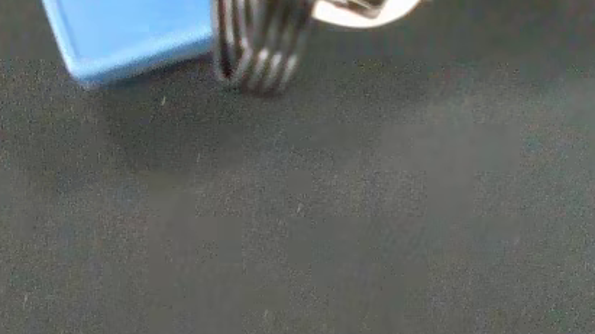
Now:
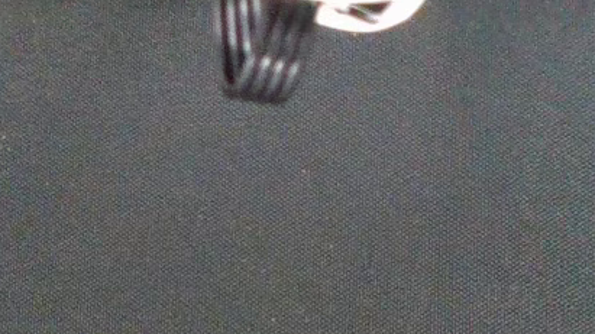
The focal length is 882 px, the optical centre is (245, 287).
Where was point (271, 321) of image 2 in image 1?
out of view
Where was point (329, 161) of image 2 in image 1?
[286, 300]
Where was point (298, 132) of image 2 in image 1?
[261, 278]
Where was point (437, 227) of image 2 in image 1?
out of view
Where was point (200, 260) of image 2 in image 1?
out of view
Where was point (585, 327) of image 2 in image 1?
out of view
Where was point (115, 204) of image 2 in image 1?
out of view
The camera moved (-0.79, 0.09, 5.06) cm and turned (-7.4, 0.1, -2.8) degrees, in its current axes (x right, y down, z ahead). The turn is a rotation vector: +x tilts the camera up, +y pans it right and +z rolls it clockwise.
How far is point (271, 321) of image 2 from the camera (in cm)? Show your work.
In image 1: out of view, so can't triangulate
Depth ≈ 20.9 cm
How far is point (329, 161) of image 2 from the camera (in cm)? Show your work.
In image 1: (286, 300)
Lens distortion: small
With the camera's turn undone = (286, 300) rotated by (7.4, -0.1, 2.8) degrees = (287, 188)
Parallax in x = 287 - 329 = -42 px
Pixels from centre = 287 - 245 = 42 px
Depth = (focal length * move right - pixels from centre * move ahead) / parallax = (882 * (-0.79) - 42 * 5.06) / (-42) = (-696.78 - 212.52) / (-42) = -909.3 / (-42) = 21.6 cm
